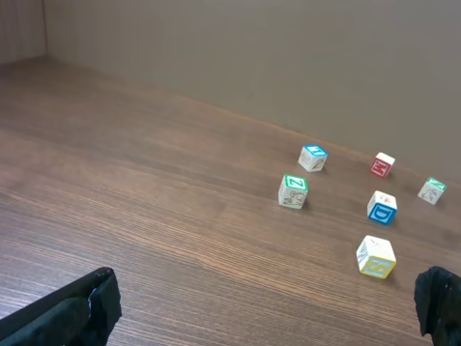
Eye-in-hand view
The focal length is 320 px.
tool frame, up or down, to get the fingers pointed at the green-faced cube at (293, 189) down
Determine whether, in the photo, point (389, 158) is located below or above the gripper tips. above
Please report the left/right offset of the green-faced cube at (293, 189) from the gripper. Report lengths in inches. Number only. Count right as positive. 0.9
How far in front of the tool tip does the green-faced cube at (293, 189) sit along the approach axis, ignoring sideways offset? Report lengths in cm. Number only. 27.3
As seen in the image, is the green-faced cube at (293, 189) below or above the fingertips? above
